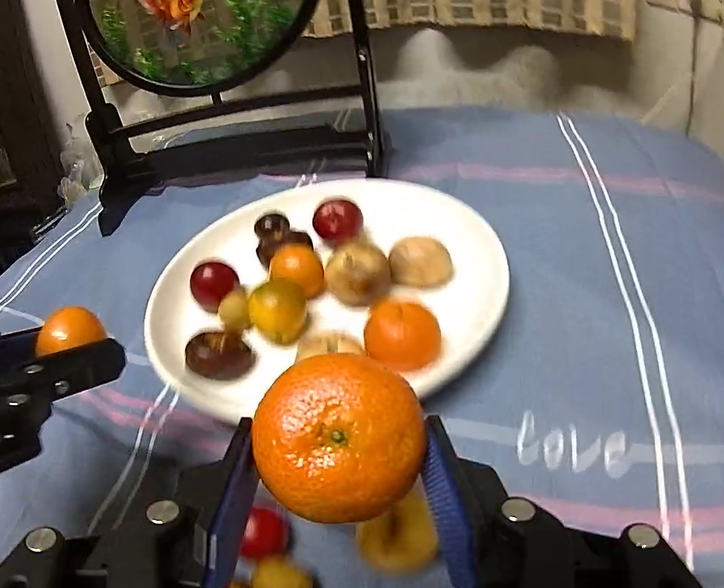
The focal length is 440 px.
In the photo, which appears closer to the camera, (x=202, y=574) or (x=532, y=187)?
(x=202, y=574)

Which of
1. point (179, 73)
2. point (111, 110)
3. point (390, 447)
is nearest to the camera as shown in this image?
point (390, 447)

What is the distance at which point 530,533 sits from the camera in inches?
2.65

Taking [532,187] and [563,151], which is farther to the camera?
[563,151]

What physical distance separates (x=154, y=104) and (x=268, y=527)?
4.421 ft

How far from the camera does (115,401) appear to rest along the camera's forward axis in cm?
26.4

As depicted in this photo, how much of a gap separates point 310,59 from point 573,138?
30.42 inches

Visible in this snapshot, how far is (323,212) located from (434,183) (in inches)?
5.27

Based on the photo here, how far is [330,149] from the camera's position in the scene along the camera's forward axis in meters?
0.450

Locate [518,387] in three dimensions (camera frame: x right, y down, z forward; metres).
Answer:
(0.090, 0.052, 0.234)

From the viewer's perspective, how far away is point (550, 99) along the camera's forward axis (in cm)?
90.7

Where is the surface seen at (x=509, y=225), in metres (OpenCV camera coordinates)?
(0.122, -0.057, 0.343)

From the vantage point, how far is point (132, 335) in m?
0.316

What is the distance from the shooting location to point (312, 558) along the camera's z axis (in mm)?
178

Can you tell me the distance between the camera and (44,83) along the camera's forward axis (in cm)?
112.7

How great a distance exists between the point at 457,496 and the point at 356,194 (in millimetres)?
328

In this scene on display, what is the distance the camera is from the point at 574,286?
28.0 cm

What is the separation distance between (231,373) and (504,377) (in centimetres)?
16.3

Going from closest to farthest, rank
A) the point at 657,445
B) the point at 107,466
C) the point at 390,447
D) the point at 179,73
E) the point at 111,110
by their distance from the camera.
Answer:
the point at 390,447 → the point at 657,445 → the point at 107,466 → the point at 179,73 → the point at 111,110

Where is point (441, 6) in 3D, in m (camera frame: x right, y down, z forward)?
(0.173, -0.607, 0.761)

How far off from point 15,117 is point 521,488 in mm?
1693

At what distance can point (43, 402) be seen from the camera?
11.2 centimetres

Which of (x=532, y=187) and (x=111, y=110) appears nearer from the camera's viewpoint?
(x=532, y=187)
